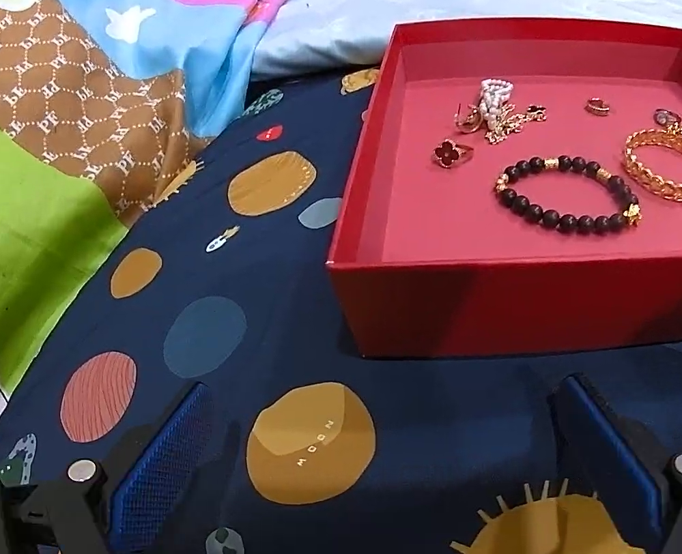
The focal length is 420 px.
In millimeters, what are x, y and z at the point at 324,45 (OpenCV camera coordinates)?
(-17, -194, 316)

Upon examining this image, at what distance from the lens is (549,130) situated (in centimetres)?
21.6

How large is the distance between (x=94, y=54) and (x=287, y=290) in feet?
0.985

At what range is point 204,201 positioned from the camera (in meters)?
0.250

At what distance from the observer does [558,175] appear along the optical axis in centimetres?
18.8

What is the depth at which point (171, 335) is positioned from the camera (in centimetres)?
18.1

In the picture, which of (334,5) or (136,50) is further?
(334,5)

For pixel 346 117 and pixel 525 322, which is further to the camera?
pixel 346 117

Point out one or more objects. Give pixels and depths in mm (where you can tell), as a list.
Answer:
- red clover ring (449, 152)
- gold chain bangle (670, 161)
- red box (587, 301): 105 mm
- dark bead bracelet (565, 198)
- cartoon monkey blanket (7, 51)

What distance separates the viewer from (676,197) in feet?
0.510

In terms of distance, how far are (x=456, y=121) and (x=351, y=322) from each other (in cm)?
16.8

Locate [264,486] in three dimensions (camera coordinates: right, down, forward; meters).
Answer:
(-0.026, 0.069, 0.125)

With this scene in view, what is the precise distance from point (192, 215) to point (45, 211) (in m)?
0.097

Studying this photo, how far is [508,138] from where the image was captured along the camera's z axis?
218 millimetres

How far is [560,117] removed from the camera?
0.732 feet

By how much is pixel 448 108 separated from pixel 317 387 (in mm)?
200

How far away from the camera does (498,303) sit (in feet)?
0.367

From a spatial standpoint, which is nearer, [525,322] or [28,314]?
[525,322]
